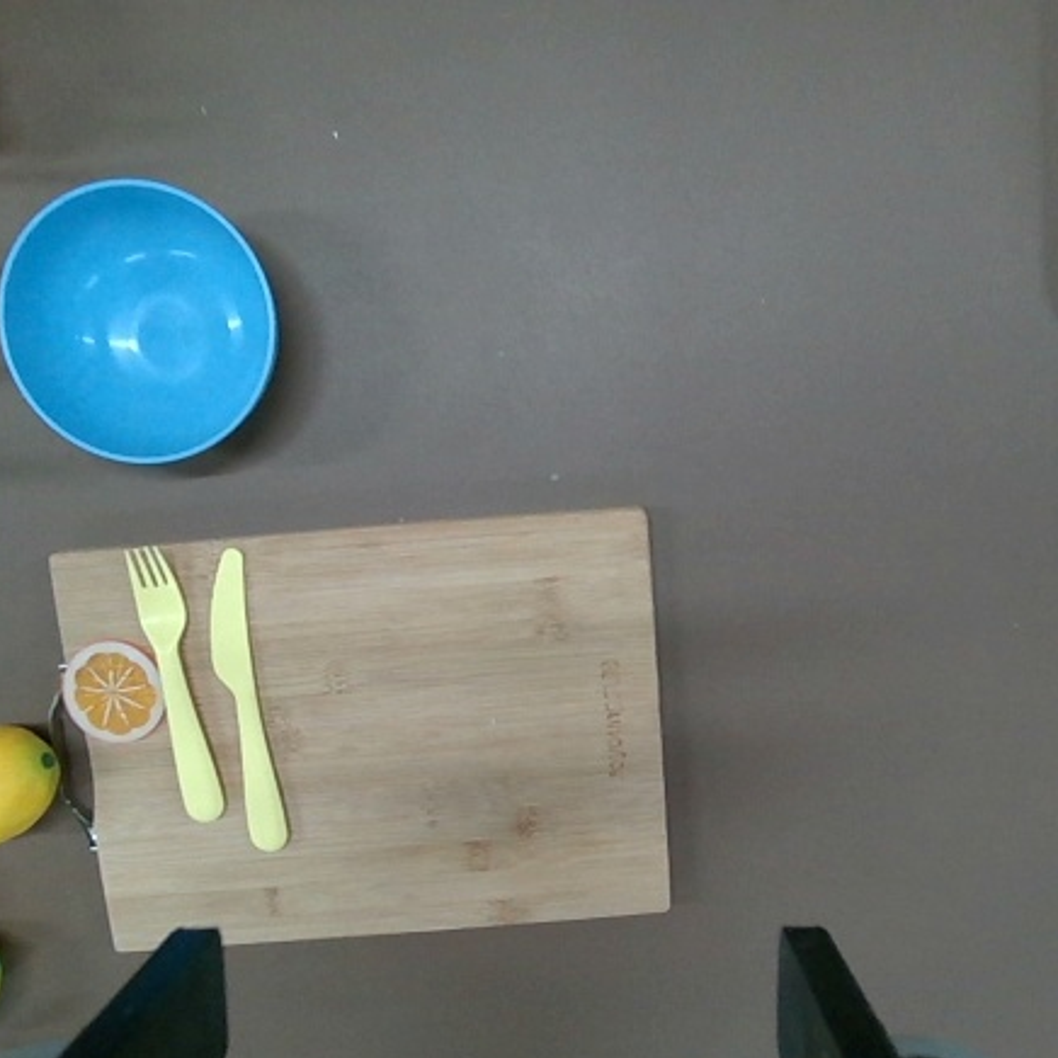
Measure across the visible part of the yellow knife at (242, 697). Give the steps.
Real span ≈ 16.8 cm
Opposite edges: (219, 560), (268, 850)
Span in the image = √((268 − 219)² + (850 − 560)²) = 294 px
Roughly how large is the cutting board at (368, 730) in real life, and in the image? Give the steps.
Real span ≈ 32.3 cm
Opposite edges: (91, 750), (659, 710)
Span in the image = √((659 − 91)² + (750 − 710)²) = 569 px
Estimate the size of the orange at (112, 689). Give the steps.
Real span ≈ 5.7 cm
Opposite edges: (112, 641), (112, 741)
Span in the image = 741 − 641 = 100 px
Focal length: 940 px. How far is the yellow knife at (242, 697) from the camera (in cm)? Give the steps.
Depth = focal length × real span / span in the image = 940 × 16.8 / 294 = 53.7 cm
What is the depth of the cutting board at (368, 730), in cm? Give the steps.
Depth = focal length × real span / span in the image = 940 × 32.3 / 569 = 53.4 cm
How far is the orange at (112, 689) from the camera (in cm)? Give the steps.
Depth = focal length × real span / span in the image = 940 × 5.7 / 100 = 53.6 cm
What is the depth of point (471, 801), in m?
0.539
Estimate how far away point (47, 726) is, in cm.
54.1
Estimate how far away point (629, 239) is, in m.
0.504
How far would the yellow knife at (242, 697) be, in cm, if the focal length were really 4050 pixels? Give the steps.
Depth = focal length × real span / span in the image = 4050 × 16.8 / 294 = 231.4 cm
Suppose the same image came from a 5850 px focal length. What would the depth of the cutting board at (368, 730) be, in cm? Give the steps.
Depth = focal length × real span / span in the image = 5850 × 32.3 / 569 = 332.1 cm
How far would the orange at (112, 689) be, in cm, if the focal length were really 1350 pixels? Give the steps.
Depth = focal length × real span / span in the image = 1350 × 5.7 / 100 = 77.0 cm
